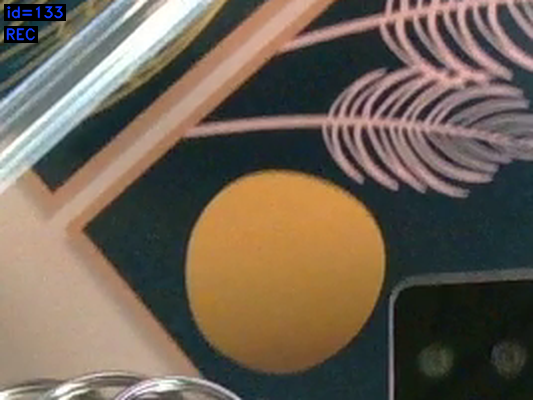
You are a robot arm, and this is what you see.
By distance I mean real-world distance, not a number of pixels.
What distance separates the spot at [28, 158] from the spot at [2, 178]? 29 millimeters
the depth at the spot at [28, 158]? 763 millimeters
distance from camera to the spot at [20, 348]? 745 millimeters
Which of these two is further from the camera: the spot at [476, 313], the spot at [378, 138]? the spot at [378, 138]
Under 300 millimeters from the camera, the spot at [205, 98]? no
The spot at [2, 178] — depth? 763 millimeters
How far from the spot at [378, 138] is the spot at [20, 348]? 375 millimeters
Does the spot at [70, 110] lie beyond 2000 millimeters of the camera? no
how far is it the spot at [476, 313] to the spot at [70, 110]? 616 millimeters
